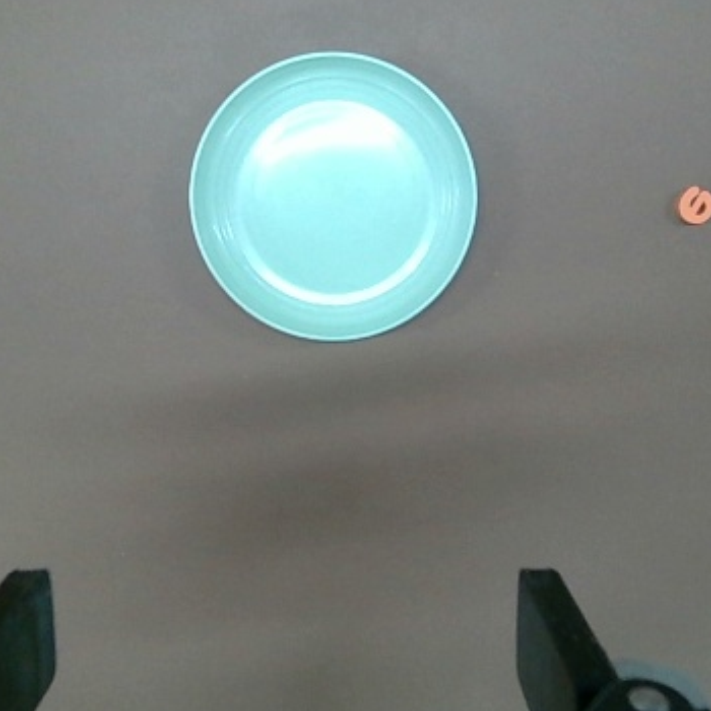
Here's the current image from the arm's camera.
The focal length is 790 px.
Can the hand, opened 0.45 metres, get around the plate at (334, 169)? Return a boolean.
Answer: True
